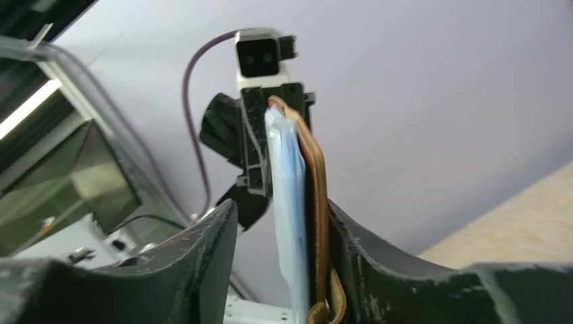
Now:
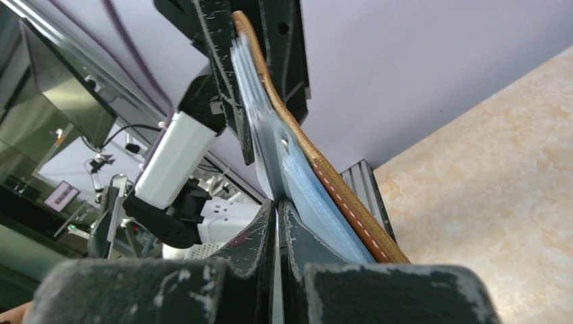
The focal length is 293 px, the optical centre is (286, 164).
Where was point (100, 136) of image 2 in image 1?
[114, 222]
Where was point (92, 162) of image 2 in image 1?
[70, 256]
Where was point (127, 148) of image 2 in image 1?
[113, 244]
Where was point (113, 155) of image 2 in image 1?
[96, 251]
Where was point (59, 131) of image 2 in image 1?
[50, 219]
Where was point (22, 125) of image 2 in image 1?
[13, 209]
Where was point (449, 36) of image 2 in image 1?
[433, 168]
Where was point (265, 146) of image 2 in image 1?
moved
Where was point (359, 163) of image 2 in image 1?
hidden
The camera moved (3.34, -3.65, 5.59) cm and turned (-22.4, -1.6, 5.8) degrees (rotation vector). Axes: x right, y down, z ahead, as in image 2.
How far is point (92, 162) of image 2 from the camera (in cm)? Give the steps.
Match in image 1: (70, 256)
Lens distortion: small
Corrected for the turn = (70, 256) rotated by (22.4, 1.6, -5.8) degrees = (98, 157)
Disparity in x = 98 - 92 = 6 px, too small to triangulate
Depth by eye ≈ 328.2 cm
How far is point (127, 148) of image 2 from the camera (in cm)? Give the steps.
Match in image 1: (113, 244)
Lens distortion: small
Corrected for the turn = (113, 244) rotated by (22.4, 1.6, -5.8) degrees = (133, 143)
Disparity in x = 133 - 127 = 6 px, too small to triangulate
Depth by eye ≈ 310.8 cm
